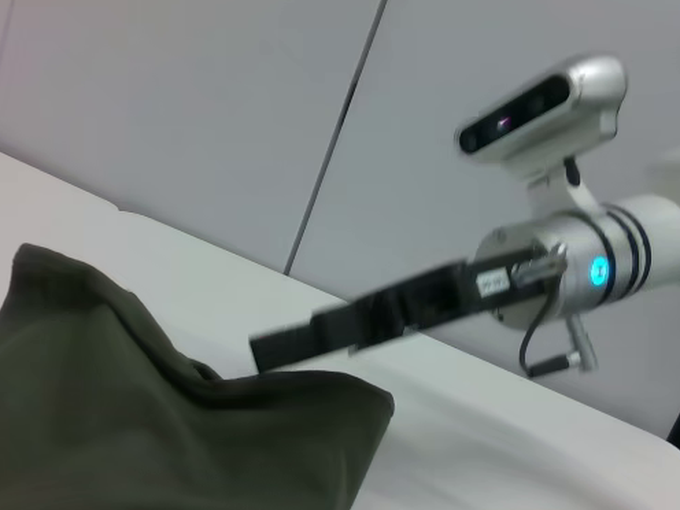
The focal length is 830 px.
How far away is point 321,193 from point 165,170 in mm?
171

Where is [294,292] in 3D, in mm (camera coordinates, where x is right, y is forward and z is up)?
(-44, 804, -37)

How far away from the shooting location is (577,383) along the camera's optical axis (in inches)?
31.81

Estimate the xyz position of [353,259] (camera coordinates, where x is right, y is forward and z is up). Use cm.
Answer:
(1.3, 83.8, -0.5)

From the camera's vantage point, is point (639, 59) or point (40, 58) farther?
point (40, 58)

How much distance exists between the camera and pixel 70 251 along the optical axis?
2.241 ft

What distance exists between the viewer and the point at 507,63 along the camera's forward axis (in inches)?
30.65

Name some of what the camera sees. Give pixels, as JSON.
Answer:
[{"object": "shirt", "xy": [99, 462]}]

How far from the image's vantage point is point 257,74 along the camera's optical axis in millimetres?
832

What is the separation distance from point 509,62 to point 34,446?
568 mm

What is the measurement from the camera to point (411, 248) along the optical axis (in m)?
0.823

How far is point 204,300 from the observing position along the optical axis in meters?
0.687

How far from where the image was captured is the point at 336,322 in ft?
1.440

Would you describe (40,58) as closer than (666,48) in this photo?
No

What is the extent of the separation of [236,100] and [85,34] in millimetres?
179

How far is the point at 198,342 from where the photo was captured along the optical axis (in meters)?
0.592

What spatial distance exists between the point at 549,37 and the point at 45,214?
0.481 meters
